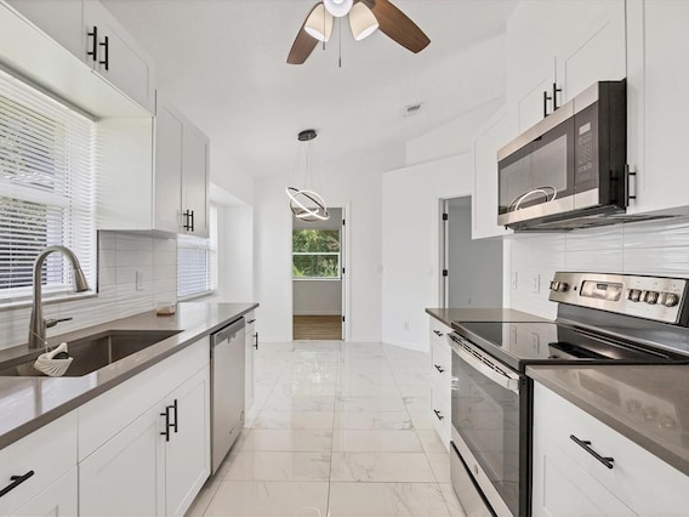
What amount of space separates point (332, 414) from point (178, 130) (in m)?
2.37

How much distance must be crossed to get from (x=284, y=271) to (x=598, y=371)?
495 cm

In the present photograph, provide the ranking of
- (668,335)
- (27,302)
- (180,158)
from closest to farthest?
(668,335), (27,302), (180,158)

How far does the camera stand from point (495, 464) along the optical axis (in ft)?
5.03

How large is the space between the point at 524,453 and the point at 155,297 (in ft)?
8.23

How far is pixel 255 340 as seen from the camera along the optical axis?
305 centimetres

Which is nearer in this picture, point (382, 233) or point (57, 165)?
point (57, 165)

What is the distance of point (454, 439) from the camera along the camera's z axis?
6.93 ft

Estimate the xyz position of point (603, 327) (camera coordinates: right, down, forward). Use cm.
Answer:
(114, 30, 172)

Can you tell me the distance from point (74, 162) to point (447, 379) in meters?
2.38

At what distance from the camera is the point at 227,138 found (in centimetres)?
393

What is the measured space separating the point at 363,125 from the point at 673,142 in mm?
3682

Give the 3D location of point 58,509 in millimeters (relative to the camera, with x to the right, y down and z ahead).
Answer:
(-717, 628, 980)

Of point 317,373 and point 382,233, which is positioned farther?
point 382,233

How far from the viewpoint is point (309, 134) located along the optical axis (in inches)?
174

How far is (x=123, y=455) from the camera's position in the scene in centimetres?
128

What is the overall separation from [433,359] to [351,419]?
0.88 m

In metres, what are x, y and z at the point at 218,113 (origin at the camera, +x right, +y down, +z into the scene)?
(-1.06, -1.22, 3.29)

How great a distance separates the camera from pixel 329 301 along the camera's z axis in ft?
28.7

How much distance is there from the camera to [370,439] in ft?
8.88

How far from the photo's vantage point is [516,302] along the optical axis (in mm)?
2744

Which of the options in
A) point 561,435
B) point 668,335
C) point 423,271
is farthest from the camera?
point 423,271

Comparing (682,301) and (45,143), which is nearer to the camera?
(682,301)
